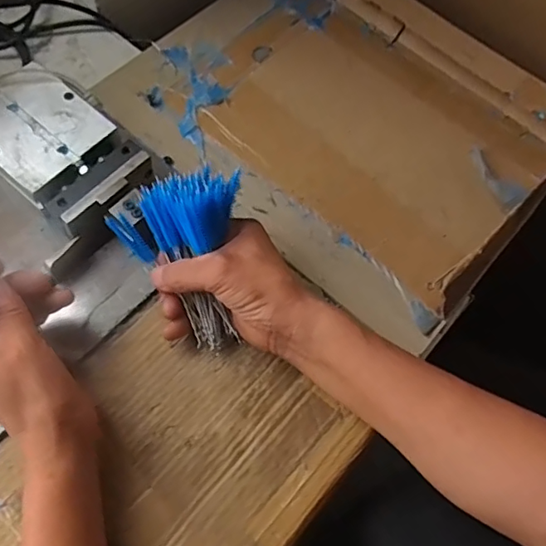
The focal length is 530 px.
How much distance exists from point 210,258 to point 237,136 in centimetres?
19.7

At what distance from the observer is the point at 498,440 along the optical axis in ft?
1.188

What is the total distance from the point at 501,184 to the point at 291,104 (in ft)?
0.729

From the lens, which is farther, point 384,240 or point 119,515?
point 384,240

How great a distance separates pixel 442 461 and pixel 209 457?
172 millimetres

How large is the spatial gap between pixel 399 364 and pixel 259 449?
0.129 m

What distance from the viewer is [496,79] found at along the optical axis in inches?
22.98

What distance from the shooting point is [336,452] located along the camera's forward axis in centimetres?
41.8

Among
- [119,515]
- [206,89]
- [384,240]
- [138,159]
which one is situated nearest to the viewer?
[119,515]

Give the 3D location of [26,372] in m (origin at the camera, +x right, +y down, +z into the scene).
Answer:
(-0.156, 0.064, 0.325)

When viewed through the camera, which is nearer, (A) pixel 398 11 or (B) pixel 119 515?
(B) pixel 119 515

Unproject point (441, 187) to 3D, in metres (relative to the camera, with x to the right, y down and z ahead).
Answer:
(0.164, -0.082, 0.539)

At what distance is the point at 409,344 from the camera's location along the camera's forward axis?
1.508 feet

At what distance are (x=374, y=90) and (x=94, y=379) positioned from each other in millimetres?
415

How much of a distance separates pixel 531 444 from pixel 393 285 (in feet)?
0.569

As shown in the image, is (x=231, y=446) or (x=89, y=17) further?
(x=89, y=17)

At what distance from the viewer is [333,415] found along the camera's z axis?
431 millimetres

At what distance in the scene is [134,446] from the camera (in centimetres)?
39.7

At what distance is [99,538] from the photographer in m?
0.335

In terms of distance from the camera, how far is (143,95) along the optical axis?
53.9 cm

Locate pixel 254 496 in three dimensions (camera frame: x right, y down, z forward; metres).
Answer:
(-0.015, 0.171, 0.395)

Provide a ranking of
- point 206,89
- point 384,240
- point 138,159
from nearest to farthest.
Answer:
point 138,159
point 384,240
point 206,89

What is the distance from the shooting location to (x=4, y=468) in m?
0.380
